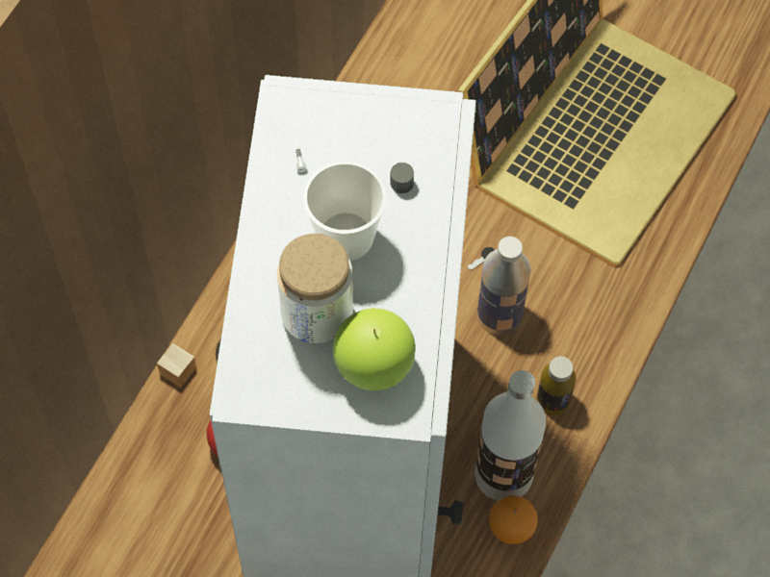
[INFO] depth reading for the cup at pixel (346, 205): 1.79m.
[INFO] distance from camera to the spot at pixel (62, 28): 2.28m.
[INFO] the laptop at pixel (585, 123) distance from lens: 2.54m.
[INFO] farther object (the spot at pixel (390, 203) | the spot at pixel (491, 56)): The spot at pixel (491, 56).
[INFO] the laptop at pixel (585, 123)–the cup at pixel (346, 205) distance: 0.83m.
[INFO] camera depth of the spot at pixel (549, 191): 2.49m.
